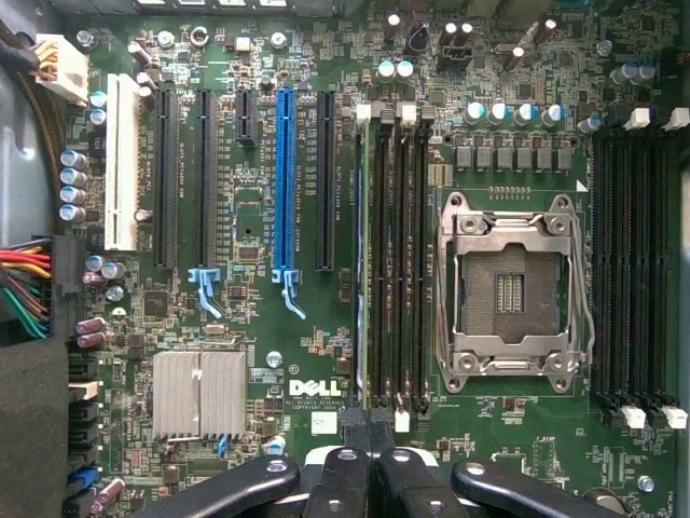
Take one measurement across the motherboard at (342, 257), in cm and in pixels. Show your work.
Physical size ≈ 31.1 cm
Opposite edges: (84, 257), (677, 259)
Apparent size = √((677 - 84)² + (259 - 257)²) = 593 px
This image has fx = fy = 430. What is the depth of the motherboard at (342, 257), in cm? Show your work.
Depth = focal length · physical size / apparent size = 430 · 31.1 / 593 = 22.6 cm
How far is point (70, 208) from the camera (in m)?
0.211
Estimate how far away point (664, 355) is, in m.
0.220
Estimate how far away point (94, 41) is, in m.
0.220
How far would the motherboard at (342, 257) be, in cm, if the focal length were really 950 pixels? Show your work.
Depth = focal length · physical size / apparent size = 950 · 31.1 / 593 = 49.8 cm
